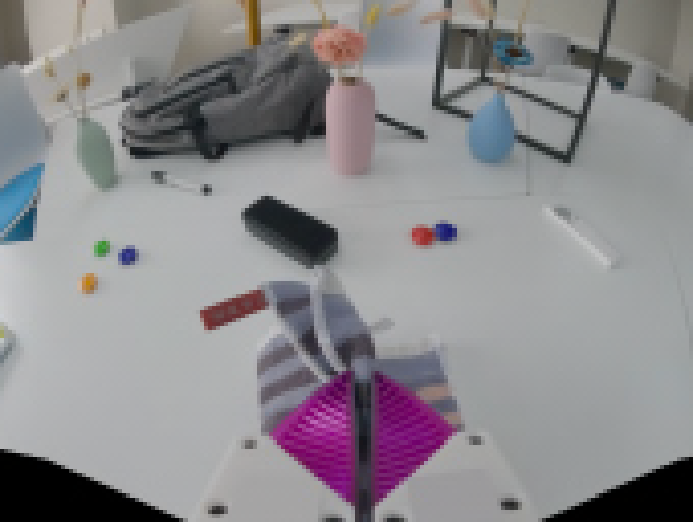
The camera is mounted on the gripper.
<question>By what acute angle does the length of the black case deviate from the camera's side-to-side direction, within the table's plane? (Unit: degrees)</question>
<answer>36</answer>
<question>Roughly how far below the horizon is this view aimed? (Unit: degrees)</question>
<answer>48</answer>
